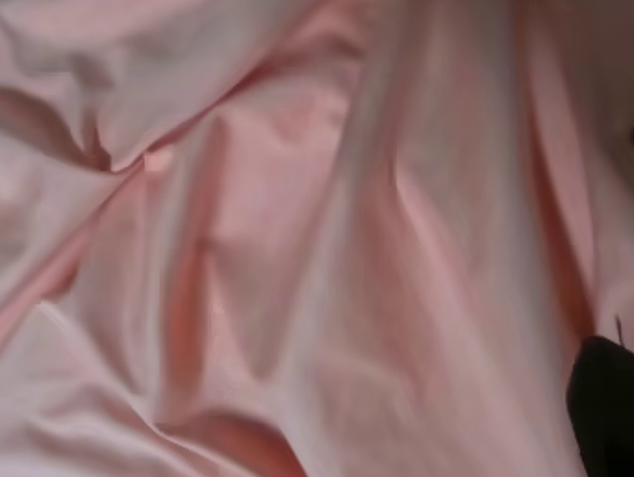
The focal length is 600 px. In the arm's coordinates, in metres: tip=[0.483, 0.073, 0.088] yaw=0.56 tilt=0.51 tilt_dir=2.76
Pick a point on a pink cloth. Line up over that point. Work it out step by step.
Pink cloth: pixel (190, 127)
Going straight down, the gripper lands at: (369, 268)
Gap right in the picture: about -0.059 m
Gap up in the picture: about 0.044 m
Picture right, in the arm's axes = (cos(yaw), sin(yaw)) = (cos(0.56), sin(0.56)) = (0.847, 0.531)
Picture up, in the arm's axes = (-sin(yaw), cos(yaw)) = (-0.531, 0.847)
Move = gap right * picture right + gap up * picture up = -0.059 * (0.847, 0.531) + 0.044 * (-0.531, 0.847) = (-0.073, 0.006) m
Goal = tip + move = (0.483, 0.073) + (-0.073, 0.006) = (0.410, 0.079) m
Distance to move = sqrt((-0.073)^2 + 0.006^2) = 0.073 m
Lined up already (within 0.02 m)? 0.073 >= 0.02, so no
